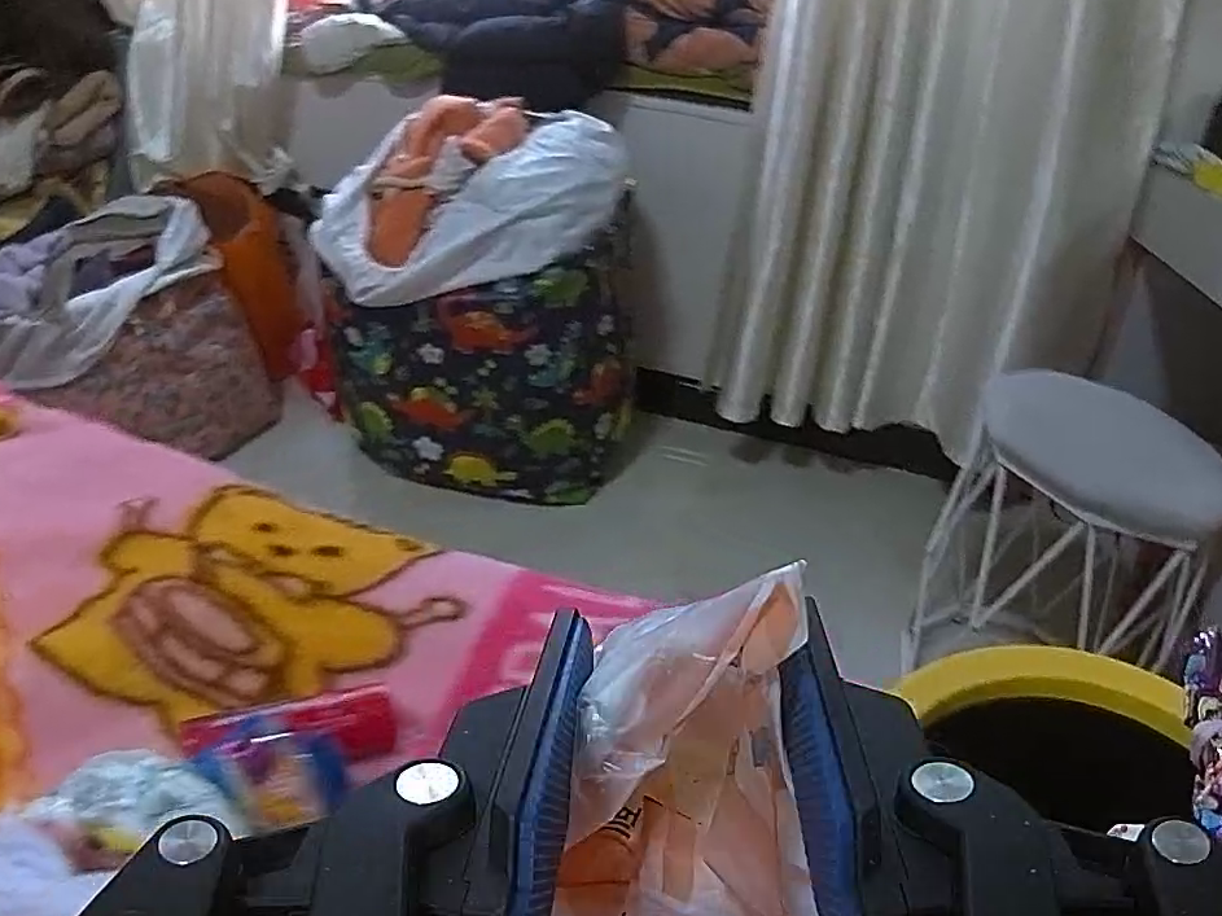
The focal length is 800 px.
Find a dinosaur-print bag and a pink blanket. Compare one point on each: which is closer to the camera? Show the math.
Dinosaur-print bag: at (498, 389), depth ≈ 116.6 cm
Pink blanket: at (23, 600), depth ≈ 30.8 cm
Depths: 30.8 < 116.6
Closer to the camera: pink blanket
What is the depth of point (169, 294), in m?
1.12
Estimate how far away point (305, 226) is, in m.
1.53
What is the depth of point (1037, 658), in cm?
36.9
